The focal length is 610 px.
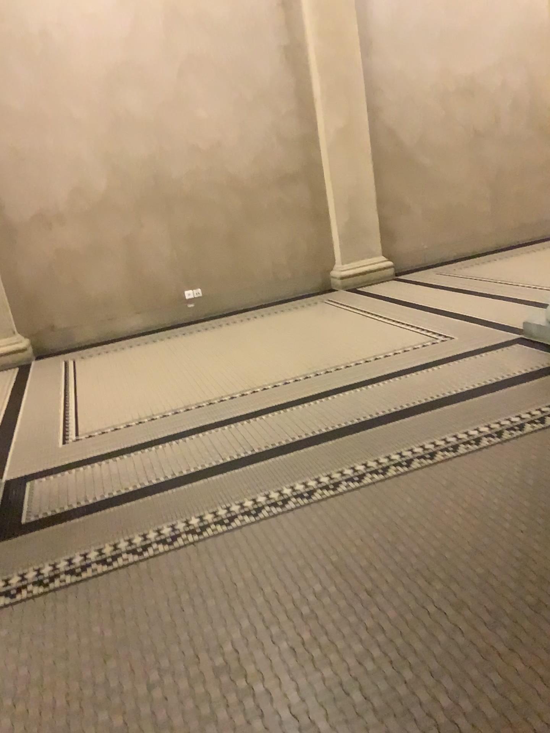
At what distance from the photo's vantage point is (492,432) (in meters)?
3.05

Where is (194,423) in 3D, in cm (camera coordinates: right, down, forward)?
(-50, 41, 386)

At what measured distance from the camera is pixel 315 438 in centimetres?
334

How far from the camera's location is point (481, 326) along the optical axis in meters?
4.68

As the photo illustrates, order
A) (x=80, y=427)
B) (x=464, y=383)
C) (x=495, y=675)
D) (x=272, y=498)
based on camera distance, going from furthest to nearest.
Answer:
(x=80, y=427), (x=464, y=383), (x=272, y=498), (x=495, y=675)

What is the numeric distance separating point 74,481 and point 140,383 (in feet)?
5.34

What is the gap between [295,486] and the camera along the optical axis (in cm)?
279

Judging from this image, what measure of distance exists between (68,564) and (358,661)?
4.35 feet

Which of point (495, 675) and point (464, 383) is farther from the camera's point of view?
point (464, 383)

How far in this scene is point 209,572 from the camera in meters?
2.32

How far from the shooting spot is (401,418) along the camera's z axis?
340 cm

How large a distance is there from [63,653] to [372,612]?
102 centimetres

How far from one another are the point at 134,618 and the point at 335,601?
702mm

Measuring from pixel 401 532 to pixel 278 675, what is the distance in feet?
2.57

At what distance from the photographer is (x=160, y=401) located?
14.2 feet

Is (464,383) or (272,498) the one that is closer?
(272,498)

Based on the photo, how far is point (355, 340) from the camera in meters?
4.94

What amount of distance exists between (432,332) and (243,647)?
335cm

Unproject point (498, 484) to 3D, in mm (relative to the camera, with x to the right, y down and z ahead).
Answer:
(951, 531, 2576)

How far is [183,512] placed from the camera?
2.76 metres

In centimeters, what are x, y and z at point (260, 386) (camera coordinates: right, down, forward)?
(-9, 20, 434)

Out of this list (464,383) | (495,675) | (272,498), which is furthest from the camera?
(464,383)
